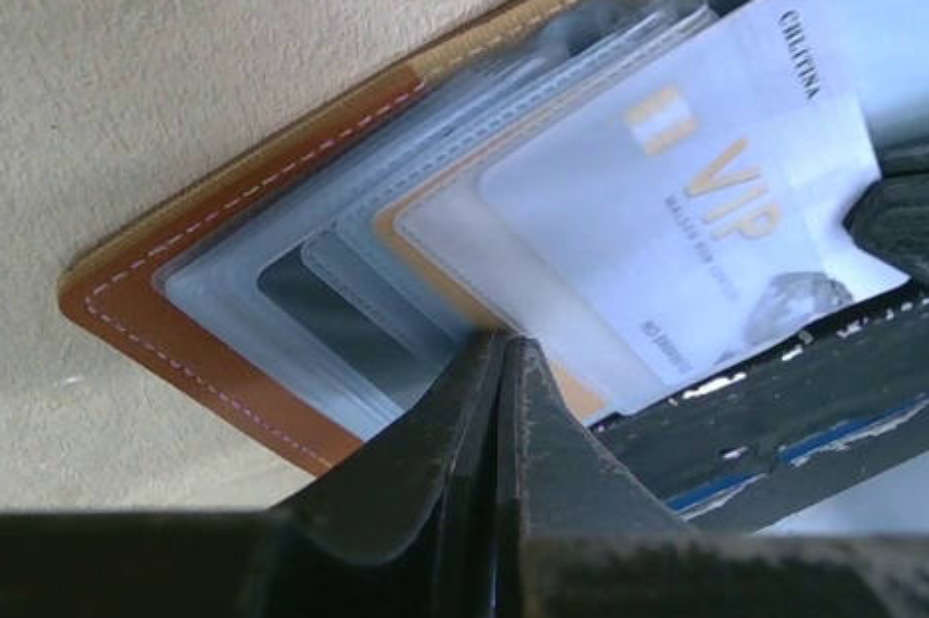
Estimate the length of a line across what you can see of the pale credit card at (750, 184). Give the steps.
True span ~ 5.4 cm
Endpoints: (575, 286), (863, 120)
Span in pixels = sqrt((863 - 575)**2 + (286 - 120)**2) = 332 px
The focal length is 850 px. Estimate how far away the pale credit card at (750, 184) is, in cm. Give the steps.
Distance from the camera = focal length * true span / span in pixels = 850 * 5.4 / 332 = 13.8 cm
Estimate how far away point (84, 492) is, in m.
0.149
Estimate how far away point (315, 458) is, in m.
0.157
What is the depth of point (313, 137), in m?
0.113
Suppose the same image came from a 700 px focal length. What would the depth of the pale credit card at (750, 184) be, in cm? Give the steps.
Distance from the camera = focal length * true span / span in pixels = 700 * 5.4 / 332 = 11.4 cm
